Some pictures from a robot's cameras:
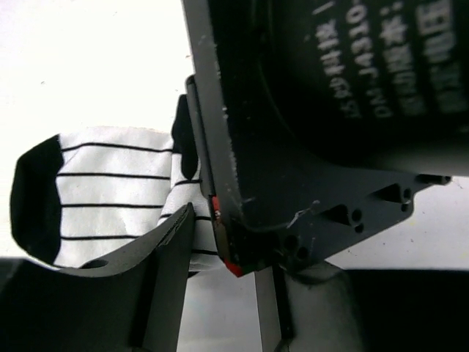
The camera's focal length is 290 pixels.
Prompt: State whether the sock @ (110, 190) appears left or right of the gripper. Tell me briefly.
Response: Pretty sure it's left.

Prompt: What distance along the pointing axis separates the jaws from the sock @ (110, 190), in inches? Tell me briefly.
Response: It's 0.8 in.

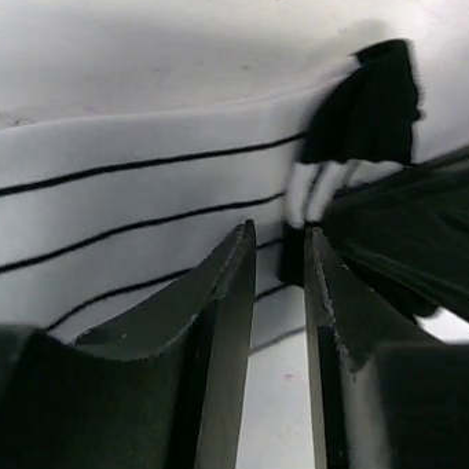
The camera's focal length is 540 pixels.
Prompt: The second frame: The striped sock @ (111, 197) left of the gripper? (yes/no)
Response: yes

